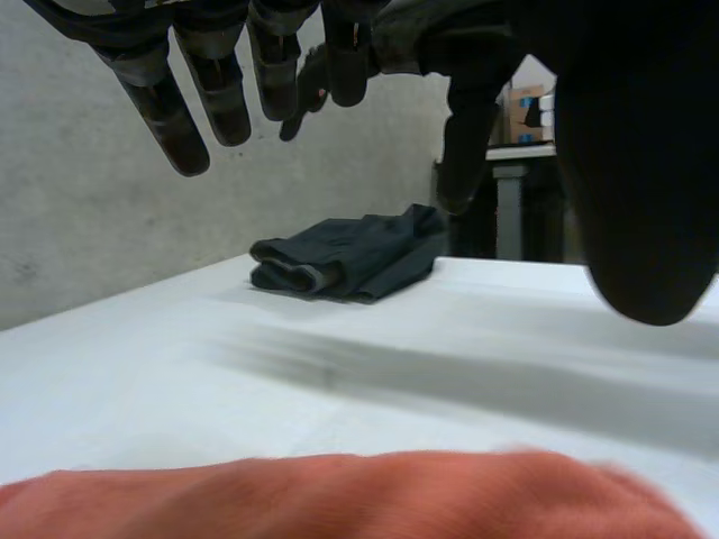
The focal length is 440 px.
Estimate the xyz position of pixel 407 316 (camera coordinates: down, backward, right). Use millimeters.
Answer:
(49, -501, 53)

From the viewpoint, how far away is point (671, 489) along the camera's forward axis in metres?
0.230

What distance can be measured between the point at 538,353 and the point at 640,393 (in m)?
0.087

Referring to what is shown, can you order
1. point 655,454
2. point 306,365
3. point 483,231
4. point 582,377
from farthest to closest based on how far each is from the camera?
point 483,231 > point 306,365 > point 582,377 > point 655,454

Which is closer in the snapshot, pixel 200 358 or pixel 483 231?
pixel 200 358

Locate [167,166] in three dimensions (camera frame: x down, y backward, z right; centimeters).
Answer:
(-19.2, -78.8, -34.6)

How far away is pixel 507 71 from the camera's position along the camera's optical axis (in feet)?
0.728

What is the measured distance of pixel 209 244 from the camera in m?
0.877

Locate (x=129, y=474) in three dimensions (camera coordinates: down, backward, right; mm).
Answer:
(117, -254, -134)

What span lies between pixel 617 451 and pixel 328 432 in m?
0.179

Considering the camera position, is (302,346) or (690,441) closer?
(690,441)

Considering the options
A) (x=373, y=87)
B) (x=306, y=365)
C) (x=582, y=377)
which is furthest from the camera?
(x=373, y=87)

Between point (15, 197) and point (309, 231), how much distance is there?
1.359 feet

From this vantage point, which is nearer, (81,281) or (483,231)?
(81,281)

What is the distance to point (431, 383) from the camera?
1.158 ft

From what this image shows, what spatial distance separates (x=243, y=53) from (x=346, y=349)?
75.4 centimetres

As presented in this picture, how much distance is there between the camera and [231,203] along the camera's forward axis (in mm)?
916

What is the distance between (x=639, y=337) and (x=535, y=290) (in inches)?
6.05

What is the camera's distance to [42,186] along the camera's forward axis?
0.627 m

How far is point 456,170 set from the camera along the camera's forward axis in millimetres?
241

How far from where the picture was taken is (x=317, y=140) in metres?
1.129

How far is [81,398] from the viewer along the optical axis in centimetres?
37.9

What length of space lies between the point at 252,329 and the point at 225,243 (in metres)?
0.454
